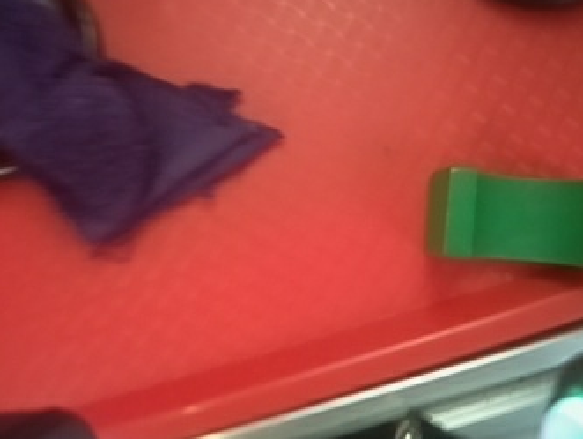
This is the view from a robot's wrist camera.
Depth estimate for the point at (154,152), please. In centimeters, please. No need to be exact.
approximately 20 centimeters

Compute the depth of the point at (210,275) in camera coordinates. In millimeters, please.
approximately 220 millimeters

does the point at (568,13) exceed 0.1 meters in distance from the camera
yes

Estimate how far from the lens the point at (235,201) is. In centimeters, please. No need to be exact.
approximately 22 centimeters

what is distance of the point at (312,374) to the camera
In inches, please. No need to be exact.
approximately 8 inches

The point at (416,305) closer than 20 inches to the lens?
yes

